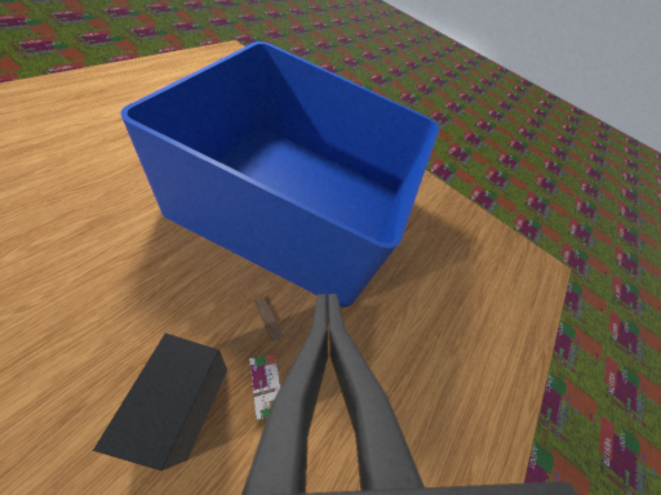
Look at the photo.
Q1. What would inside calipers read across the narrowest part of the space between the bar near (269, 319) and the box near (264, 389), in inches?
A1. 0.6 in

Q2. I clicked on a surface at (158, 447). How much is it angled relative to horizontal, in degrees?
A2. 0 deg

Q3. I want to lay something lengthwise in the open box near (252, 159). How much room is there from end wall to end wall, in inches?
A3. 12.8 in

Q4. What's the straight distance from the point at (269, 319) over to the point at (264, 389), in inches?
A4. 3.4 in

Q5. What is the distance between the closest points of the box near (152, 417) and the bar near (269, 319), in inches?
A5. 2.4 in

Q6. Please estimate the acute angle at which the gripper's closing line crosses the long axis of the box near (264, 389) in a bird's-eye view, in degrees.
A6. 76 deg

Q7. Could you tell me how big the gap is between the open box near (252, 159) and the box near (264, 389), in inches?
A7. 4.0 in

